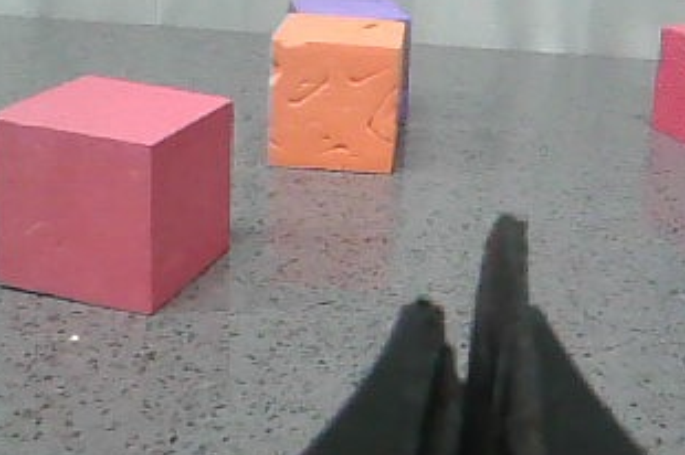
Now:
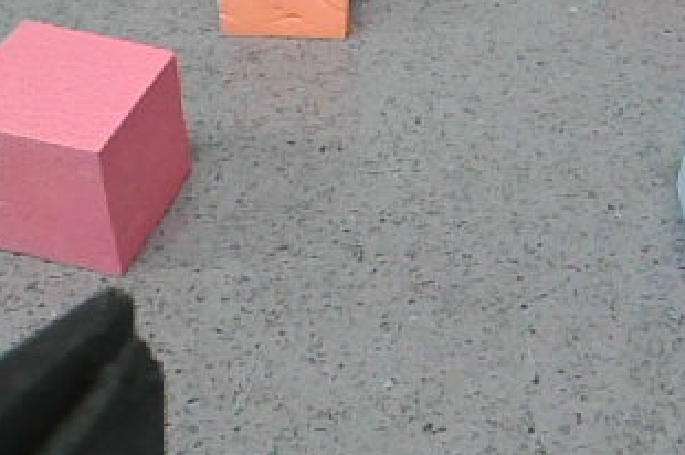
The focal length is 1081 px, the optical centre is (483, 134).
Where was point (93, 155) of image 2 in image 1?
[146, 149]
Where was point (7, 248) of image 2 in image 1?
[32, 288]
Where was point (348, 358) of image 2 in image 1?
hidden
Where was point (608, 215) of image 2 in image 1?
[672, 296]
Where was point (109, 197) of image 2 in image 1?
[153, 206]
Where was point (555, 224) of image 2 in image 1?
[615, 300]
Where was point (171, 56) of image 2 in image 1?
[229, 101]
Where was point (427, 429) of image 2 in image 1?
hidden
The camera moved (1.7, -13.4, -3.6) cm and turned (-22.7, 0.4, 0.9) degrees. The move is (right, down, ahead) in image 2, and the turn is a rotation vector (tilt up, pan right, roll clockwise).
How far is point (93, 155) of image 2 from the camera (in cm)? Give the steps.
Same point in image 1: (146, 149)
Lens distortion: small
Corrected for the turn = (146, 149) rotated by (22.7, -0.4, -0.9) degrees = (108, -295)
Disparity in y = -295 − 155 = -450 px
Pixels from centre = -295 − 134 = -429 px
Depth = (focal length × move down − pixels from centre × move ahead) / disparity = (1081 × (-13.4) − (-429) × (-3.6)) / (-450) = (-14485.4 − 1544.4) / (-450) = -16029.8 / (-450) = 35.6 cm
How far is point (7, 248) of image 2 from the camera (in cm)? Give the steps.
Same point in image 1: (32, 288)
Lens distortion: small
Corrected for the turn = (32, 288) rotated by (22.7, -0.4, -0.9) degrees = (12, -140)
Disparity in y = -140 − 248 = -388 px
Pixels from centre = -140 − 134 = -274 px
Depth = (focal length × move down − pixels from centre × move ahead) / disparity = (1081 × (-13.4) − (-274) × (-3.6)) / (-388) = (-14485.4 − 986.4) / (-388) = -15471.8 / (-388) = 39.9 cm
